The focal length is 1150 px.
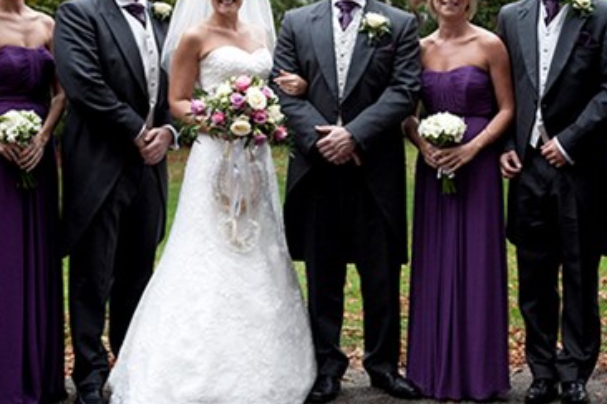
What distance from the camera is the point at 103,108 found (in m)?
6.13

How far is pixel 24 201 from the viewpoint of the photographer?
6.25 meters

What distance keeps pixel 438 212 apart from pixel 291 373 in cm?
121

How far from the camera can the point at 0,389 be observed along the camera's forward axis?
6.21 metres

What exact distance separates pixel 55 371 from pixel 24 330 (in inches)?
12.8

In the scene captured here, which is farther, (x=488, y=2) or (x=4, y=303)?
(x=488, y=2)

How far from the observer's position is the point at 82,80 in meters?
6.12

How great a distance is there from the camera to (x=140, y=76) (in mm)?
6394

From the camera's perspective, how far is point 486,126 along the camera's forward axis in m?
6.34

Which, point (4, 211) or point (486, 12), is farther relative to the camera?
point (486, 12)

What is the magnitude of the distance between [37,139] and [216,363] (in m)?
1.52

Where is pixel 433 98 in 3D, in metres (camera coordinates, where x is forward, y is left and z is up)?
(6.37, -0.72, 0.57)

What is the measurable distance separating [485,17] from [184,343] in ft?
65.4

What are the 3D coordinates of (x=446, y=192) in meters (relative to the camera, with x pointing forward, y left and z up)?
(6.37, -0.79, 0.05)

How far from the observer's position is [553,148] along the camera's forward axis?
608cm

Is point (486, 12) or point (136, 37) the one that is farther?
point (486, 12)

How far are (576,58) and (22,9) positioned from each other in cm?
304

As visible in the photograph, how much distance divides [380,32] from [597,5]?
1167mm

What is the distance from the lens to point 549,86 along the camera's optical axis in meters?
6.14

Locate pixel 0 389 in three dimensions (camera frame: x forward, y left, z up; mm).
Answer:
(6209, 1625, -1010)

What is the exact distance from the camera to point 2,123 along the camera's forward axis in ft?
19.6
